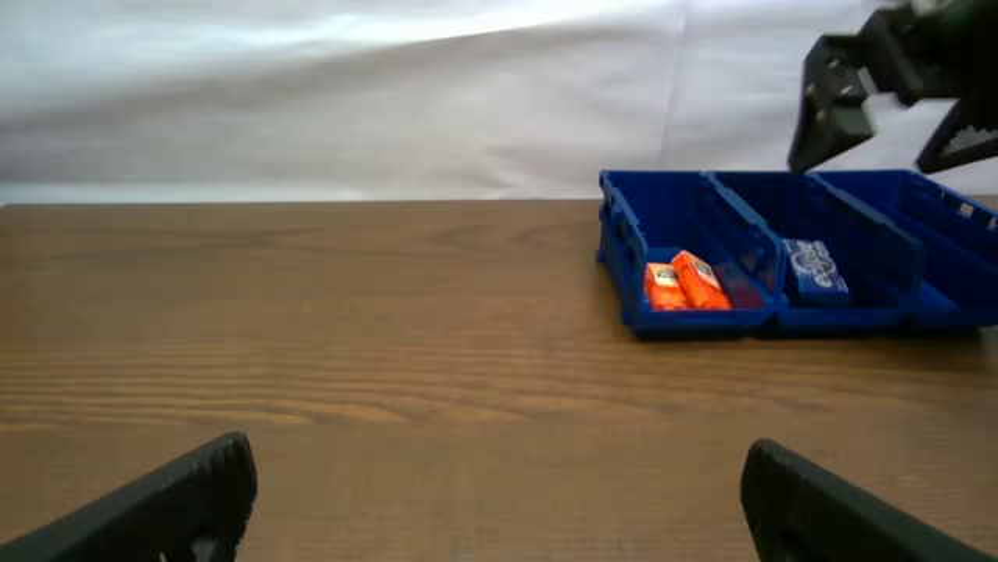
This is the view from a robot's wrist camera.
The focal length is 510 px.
Prompt: gripper to the small orange mint box at (x=697, y=280): go left or go right?
Response: right

